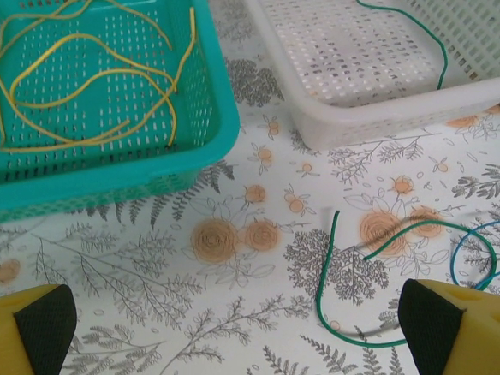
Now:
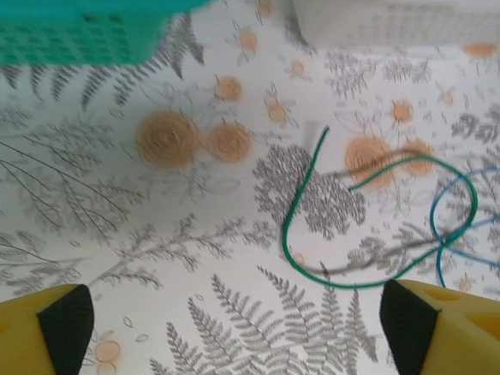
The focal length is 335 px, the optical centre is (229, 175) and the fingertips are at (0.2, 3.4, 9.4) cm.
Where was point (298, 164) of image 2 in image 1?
[320, 244]
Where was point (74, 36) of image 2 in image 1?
[146, 186]
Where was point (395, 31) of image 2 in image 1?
[375, 130]
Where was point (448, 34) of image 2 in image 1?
[421, 121]
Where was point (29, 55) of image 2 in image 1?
[115, 197]
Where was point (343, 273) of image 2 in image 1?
[377, 334]
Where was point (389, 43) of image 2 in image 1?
[378, 135]
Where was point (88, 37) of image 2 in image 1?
[155, 185]
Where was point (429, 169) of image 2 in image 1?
[439, 230]
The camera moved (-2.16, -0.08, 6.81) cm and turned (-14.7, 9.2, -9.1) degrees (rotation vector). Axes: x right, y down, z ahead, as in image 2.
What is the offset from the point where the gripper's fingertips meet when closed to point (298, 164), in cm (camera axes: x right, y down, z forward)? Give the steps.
Match in image 1: (320, 244)
Lens distortion: small
Corrected for the turn = (320, 244) rotated by (14.7, -9.2, 9.1) degrees = (258, 165)
Disparity in x = 258 - 298 = -40 px
Pixels from centre = 258 - 229 = 29 px
Depth = (focal length * move right - pixels from centre * move ahead) / disparity = (335 * (-2.16) - 29 * 6.81) / (-40) = (-723.6 - 197.49) / (-40) = -921.09 / (-40) = 23.0 cm
Right of the camera = (x - centre x) * depth / focal length = (298 - 229) * 23.0 / 335 = 4.7 cm
Down from the camera = (y - centre y) * depth / focal length = (164 - 175) * 23.0 / 335 = -0.8 cm
Offset = (right, down, depth) - fingertips = (4.7, -0.8, 23.0) - (0.2, 3.4, 9.4) = (4.5, -4.2, 13.6) cm
Between the fingers? no
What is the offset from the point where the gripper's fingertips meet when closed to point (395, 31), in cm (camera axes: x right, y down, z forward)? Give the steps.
Match in image 1: (375, 130)
Lens distortion: small
Corrected for the turn = (375, 130) rotated by (14.7, -9.2, 9.1) degrees = (333, 63)
Disparity in x = 333 - 395 = -62 px
Pixels from centre = 333 - 229 = 104 px
Depth = (focal length * move right - pixels from centre * move ahead) / disparity = (335 * (-2.16) - 104 * 6.81) / (-62) = (-723.6 - 708.24) / (-62) = -1431.84 / (-62) = 23.1 cm
Right of the camera ≈ 11.6 cm
Down from the camera ≈ -10.1 cm
Offset = (right, down, depth) - fingertips = (11.6, -10.1, 23.1) - (0.2, 3.4, 9.4) = (11.4, -13.5, 13.7) cm
Between the fingers? no
